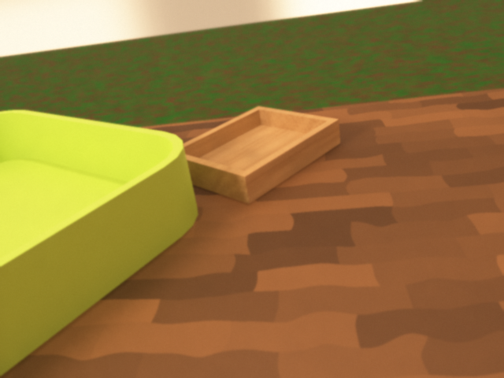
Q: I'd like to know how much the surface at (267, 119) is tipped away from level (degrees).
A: 90
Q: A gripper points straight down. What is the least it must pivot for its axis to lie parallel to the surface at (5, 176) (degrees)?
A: 90
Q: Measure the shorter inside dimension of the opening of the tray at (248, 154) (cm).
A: 5.5
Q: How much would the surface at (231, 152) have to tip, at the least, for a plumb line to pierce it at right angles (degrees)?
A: 0
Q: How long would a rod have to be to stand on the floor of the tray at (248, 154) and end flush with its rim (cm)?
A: 1.1
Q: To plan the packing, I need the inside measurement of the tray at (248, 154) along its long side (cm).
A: 7.3
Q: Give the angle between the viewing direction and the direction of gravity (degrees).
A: 62
